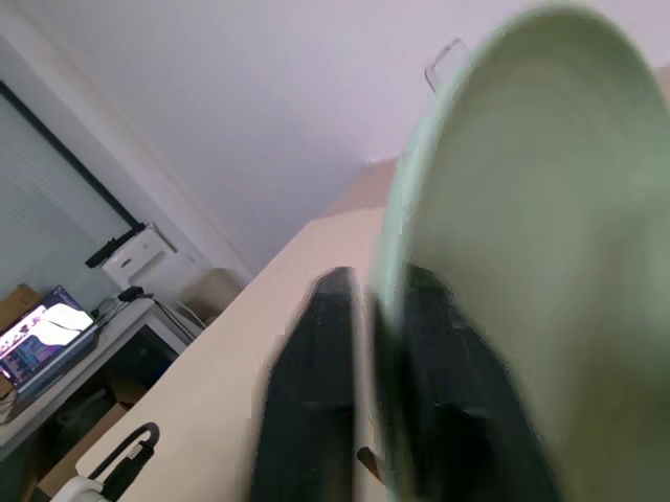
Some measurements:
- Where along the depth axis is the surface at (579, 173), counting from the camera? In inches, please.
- roughly 6.0 in
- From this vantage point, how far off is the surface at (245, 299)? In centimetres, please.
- roughly 78.7 cm
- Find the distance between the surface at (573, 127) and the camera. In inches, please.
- roughly 5.7 in
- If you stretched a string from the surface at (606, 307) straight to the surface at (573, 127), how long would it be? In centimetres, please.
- roughly 7.1 cm
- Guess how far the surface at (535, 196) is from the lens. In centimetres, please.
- roughly 14.2 cm
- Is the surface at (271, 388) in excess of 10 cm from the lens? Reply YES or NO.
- NO
